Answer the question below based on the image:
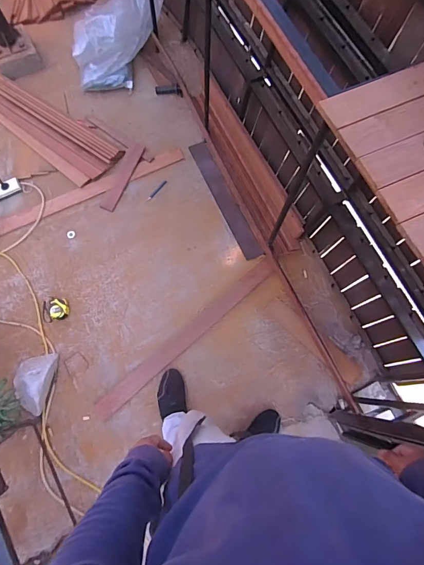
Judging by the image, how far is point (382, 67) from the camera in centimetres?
96.5

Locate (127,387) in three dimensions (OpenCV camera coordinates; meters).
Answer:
(-0.300, 0.369, 1.280)

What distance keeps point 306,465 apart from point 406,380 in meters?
1.097

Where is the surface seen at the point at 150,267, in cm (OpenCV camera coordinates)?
(-24.3, -6.1, 140.7)

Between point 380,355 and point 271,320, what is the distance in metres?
0.401

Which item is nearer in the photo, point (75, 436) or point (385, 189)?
point (385, 189)

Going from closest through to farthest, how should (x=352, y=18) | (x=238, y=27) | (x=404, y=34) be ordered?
(x=404, y=34)
(x=352, y=18)
(x=238, y=27)

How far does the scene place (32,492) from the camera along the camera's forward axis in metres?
1.200

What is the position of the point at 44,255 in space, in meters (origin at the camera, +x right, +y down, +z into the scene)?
(-0.685, -0.113, 1.438)

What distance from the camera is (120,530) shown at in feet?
1.443

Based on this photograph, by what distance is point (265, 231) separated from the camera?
1397 millimetres

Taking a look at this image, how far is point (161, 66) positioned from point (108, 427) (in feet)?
5.262

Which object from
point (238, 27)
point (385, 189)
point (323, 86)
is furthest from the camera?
point (238, 27)

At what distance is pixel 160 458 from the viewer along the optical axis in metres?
0.621

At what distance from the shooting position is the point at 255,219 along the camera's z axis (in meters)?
1.424

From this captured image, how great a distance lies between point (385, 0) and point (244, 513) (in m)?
1.179

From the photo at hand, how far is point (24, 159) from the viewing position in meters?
1.524

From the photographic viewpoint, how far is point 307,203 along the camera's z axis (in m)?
1.374

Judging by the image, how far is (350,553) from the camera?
0.246 meters

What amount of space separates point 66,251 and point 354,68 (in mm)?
1194

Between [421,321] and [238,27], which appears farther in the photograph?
[238,27]

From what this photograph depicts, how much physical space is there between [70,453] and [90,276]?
0.629m

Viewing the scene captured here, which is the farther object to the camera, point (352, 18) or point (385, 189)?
point (352, 18)
